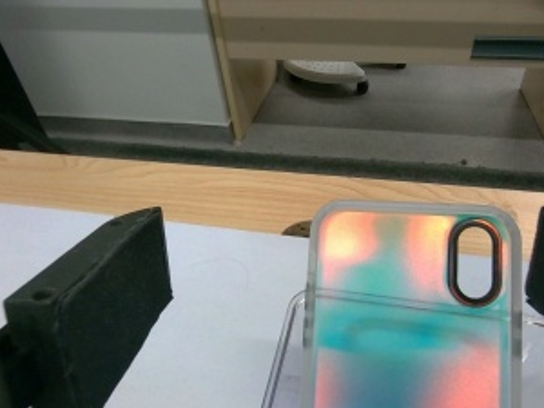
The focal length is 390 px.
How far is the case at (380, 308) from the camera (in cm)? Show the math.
True size: about 7.6 cm
Edges: (305, 308), (519, 308)
Size in the image = 519 - 305 = 214 px
Distance from the camera = focal length * true size / size in the image = 390 * 7.6 / 214 = 13.9 cm
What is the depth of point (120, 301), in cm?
7.2
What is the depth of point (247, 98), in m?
1.568
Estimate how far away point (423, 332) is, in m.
0.142
